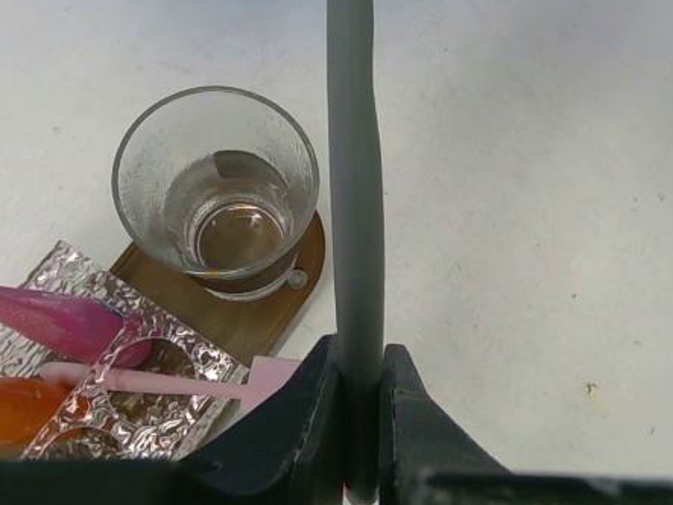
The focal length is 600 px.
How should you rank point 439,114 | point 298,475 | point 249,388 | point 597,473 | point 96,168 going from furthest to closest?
point 439,114 → point 96,168 → point 597,473 → point 249,388 → point 298,475

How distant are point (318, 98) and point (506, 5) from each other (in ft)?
0.532

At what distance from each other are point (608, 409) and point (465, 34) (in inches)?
11.04

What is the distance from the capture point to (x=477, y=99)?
0.422 meters

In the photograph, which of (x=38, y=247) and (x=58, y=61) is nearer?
(x=38, y=247)

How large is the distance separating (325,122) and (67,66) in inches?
6.72

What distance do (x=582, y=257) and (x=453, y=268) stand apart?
9.2cm

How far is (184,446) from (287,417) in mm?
178

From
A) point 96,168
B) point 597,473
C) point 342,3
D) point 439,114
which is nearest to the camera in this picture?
point 342,3

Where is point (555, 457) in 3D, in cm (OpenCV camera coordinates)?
(13.8, 12.9, 36.1)

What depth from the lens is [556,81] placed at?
43.0 centimetres

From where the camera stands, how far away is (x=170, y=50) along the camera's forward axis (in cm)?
41.6

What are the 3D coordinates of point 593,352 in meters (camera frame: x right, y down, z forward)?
(0.170, 0.066, 0.379)

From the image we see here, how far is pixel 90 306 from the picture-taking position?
0.237 m

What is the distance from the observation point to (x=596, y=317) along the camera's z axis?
38.6 cm

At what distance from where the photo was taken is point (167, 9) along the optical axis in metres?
0.424

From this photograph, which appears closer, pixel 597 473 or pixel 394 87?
pixel 597 473

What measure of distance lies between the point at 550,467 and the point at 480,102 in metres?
0.251

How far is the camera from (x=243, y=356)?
0.341 m

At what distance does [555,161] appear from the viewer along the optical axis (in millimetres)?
413

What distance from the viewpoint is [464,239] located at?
394 millimetres

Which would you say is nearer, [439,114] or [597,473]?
[597,473]

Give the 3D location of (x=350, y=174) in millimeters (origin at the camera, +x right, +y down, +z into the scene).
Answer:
(3, -13, 103)
